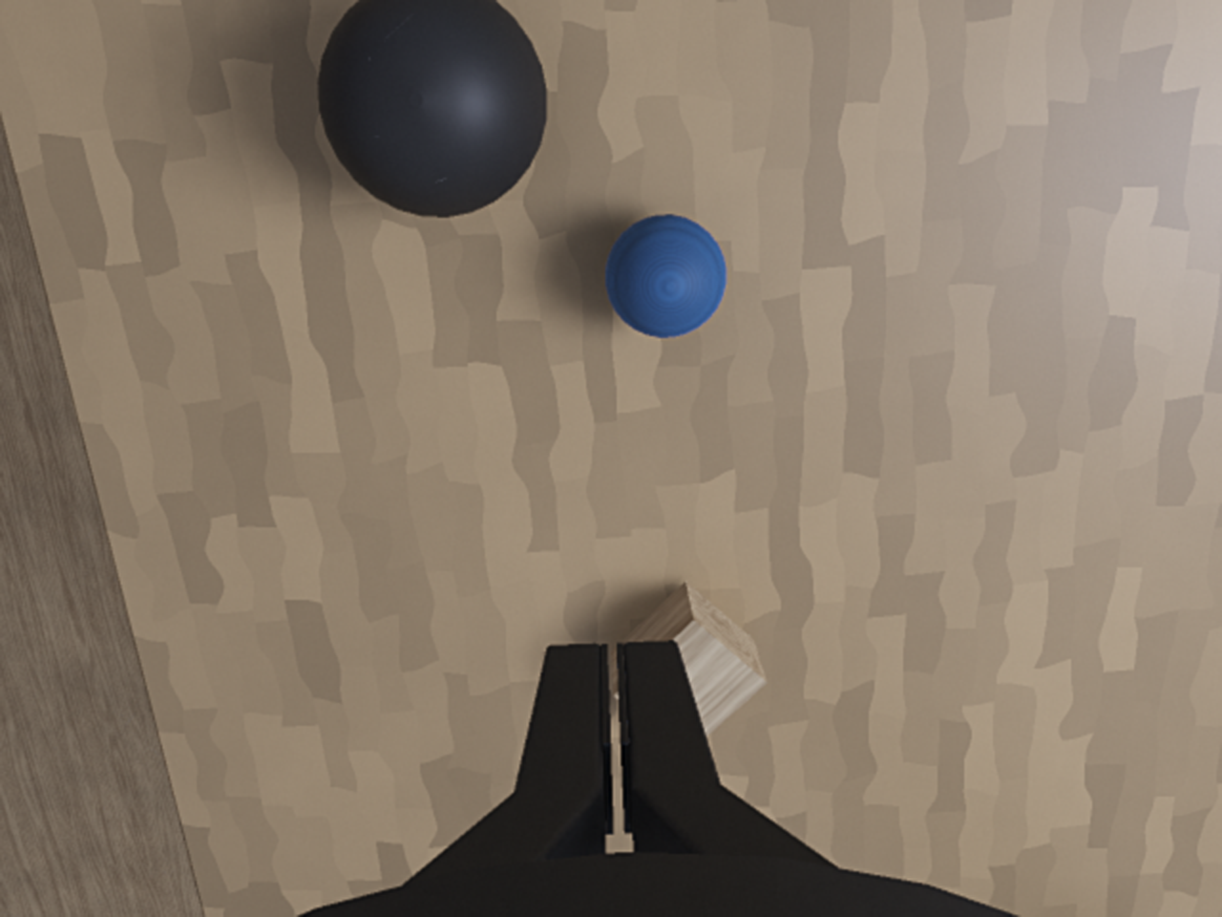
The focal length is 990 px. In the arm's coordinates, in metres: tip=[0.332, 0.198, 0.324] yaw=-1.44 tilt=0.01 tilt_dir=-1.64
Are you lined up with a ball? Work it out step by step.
Ball: pixel (665, 276)
Going straight down, the gripper lands at: (596, 313)
Offset right in the picture ~ 0.022 m
Offset up in the picture ~ 0.018 m
Picture right, in the arm's axes = (cos(yaw), sin(yaw)) = (cos(-1.44), sin(-1.44)) = (0.130, -0.991)
Picture up, in the arm's axes = (-sin(yaw), cos(yaw)) = (0.991, 0.130)
Move = offset right * picture right + offset up * picture up = 0.022 * (0.130, -0.991) + 0.018 * (0.991, 0.130) = (0.021, -0.019) m
New position = tip + move = (0.332, 0.198) + (0.021, -0.019) = (0.353, 0.179) m
Length of the move = sqrt(0.021**2 + (-0.019)**2) = 0.028 m
Lined up (within 0.02 m)? 0.028 >= 0.02, so no
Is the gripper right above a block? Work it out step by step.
Block: pixel (705, 654)
Going straight down, the gripper lands at: (596, 313)
Offset right in the picture ~ 0.035 m
Offset up in the picture ~ -0.119 m
Picture right, in the arm's axes = (cos(yaw), sin(yaw)) = (cos(-1.44), sin(-1.44)) = (0.130, -0.991)
Picture up, in the arm's axes = (-sin(yaw), cos(yaw)) = (0.991, 0.130)
Move = offset right * picture right + offset up * picture up = 0.035 * (0.130, -0.991) + (-0.119) * (0.991, 0.130) = (-0.113, -0.050) m
New position = tip + move = (0.332, 0.198) + (-0.113, -0.050) = (0.219, 0.148) m
Length of the move = sqrt((-0.113)**2 + (-0.050)**2) = 0.124 m
Lined up (within 0.02 m)? 0.124 >= 0.02, so no
